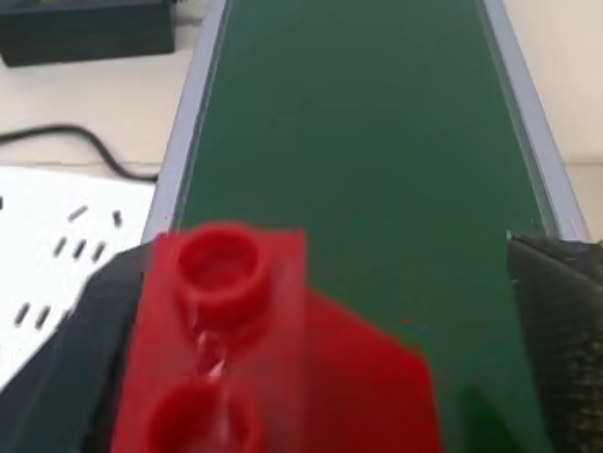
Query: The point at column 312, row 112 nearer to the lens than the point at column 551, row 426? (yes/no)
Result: no
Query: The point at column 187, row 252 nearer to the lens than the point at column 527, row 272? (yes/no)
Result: yes
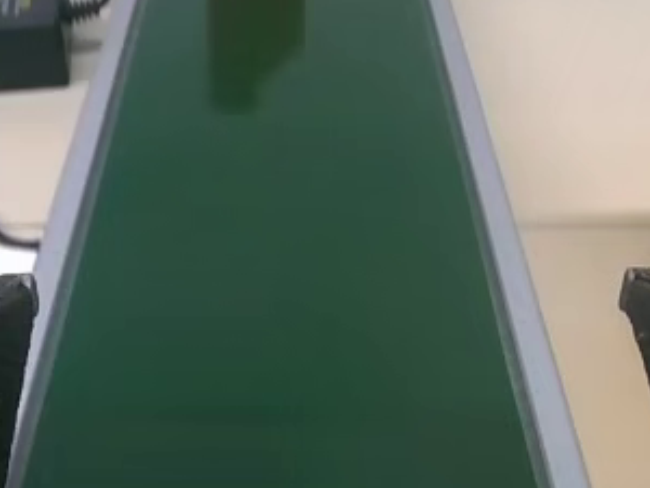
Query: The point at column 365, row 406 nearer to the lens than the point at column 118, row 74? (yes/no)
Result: yes
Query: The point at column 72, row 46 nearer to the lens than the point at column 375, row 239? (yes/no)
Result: no
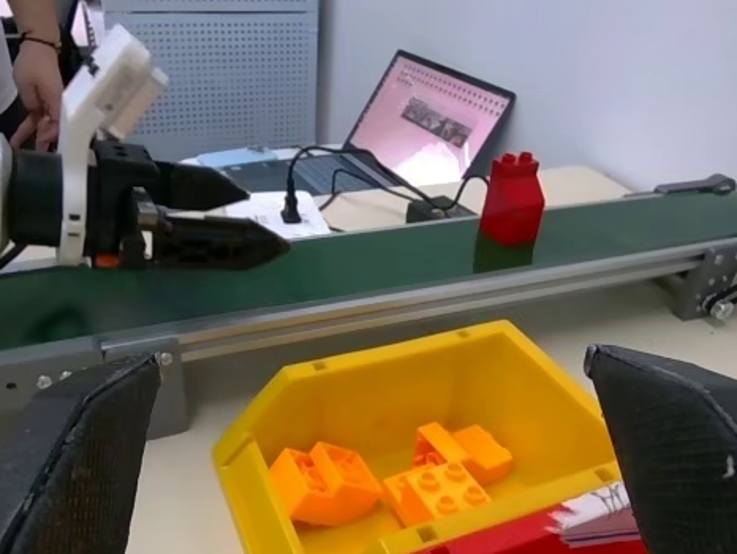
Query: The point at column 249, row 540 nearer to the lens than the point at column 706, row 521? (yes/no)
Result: no
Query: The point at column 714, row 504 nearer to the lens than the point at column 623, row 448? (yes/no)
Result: yes
